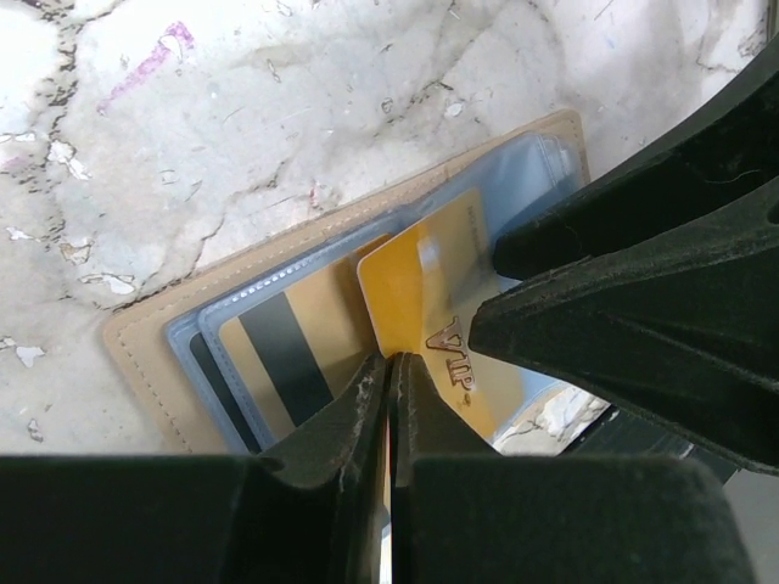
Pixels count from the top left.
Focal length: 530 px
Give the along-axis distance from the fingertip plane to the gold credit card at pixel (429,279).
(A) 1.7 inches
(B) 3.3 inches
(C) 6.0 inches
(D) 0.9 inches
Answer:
(D)
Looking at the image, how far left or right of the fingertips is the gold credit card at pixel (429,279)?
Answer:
Right by 0.4 inches
